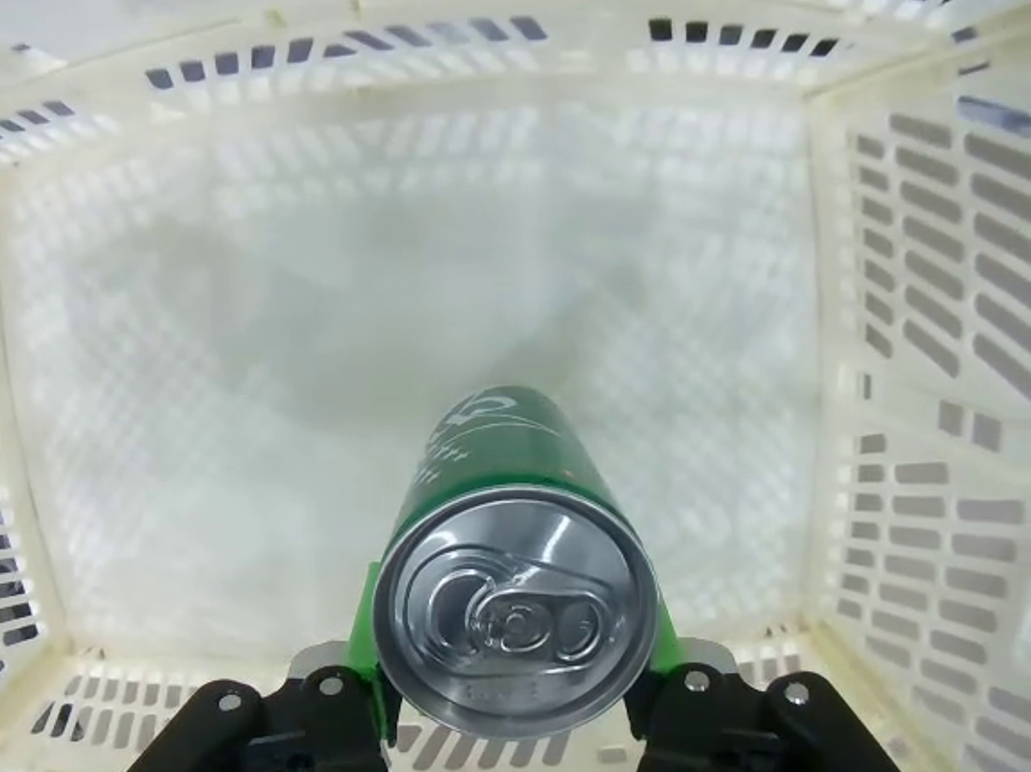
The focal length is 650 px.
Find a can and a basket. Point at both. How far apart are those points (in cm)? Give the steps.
Can: pixel (518, 618), depth: about 10.6 cm
Basket: pixel (223, 225), depth: about 23.2 cm
Gap in the image plane: about 14.6 cm
Depth gap = 23.2 - 10.6 = 12.6 cm
Total distance = sqrt(gap in the image plane^2 + depth gap^2) = sqrt(14.6^2 + 12.6^2) = 19.3 cm
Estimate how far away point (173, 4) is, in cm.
11.5
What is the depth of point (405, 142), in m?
0.224
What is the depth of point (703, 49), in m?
0.174
